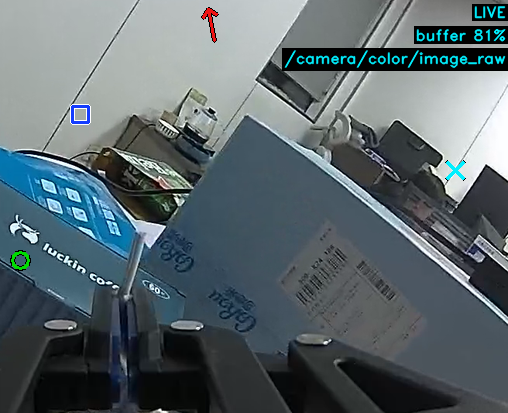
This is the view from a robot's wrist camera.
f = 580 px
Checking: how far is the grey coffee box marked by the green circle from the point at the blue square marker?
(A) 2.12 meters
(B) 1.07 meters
(A)
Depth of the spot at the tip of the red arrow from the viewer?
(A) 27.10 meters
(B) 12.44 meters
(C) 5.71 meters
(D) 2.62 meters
(D)
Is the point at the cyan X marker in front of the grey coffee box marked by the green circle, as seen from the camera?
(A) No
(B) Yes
(A)
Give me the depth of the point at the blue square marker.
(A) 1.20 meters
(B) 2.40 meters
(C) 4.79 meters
(B)
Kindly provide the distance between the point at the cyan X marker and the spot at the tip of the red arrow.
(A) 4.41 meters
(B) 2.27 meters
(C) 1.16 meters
(B)
